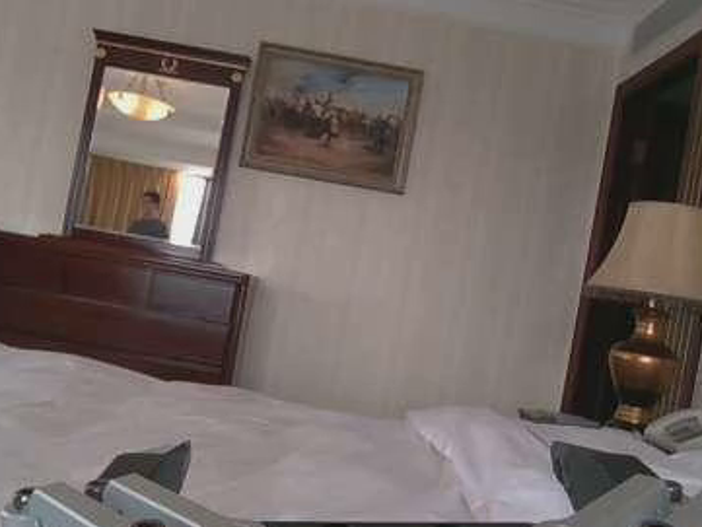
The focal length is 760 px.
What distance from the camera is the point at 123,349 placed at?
10.273 ft

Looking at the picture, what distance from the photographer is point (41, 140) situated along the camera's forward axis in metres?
3.612

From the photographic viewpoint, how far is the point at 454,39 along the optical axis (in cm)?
375.3

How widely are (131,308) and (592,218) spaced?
221.1 cm

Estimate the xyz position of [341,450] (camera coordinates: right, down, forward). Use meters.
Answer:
(-0.015, 0.281, 1.139)

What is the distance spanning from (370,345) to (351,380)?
19.3cm

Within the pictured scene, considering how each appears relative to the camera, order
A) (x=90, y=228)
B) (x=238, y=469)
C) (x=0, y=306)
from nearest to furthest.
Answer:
(x=238, y=469)
(x=0, y=306)
(x=90, y=228)

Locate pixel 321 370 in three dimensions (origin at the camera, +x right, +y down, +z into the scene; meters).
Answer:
(-0.141, 0.517, 3.658)

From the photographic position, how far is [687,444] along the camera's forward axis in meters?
2.005

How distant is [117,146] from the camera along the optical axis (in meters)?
3.602

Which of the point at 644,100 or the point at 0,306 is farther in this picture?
the point at 644,100

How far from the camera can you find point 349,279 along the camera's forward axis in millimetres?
3684

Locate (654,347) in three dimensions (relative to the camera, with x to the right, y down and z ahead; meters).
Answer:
(0.950, 0.264, 2.393)

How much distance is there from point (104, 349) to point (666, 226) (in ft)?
7.173

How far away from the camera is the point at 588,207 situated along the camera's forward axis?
12.359ft

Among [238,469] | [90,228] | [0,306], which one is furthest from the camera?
[90,228]

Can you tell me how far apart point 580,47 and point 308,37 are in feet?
4.400

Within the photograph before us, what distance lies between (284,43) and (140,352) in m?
1.636

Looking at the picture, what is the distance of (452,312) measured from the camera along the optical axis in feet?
12.163

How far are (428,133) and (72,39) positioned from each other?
1768 mm

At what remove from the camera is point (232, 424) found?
4.033 ft

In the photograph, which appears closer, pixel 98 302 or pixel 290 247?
pixel 98 302

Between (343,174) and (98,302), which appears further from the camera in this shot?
(343,174)
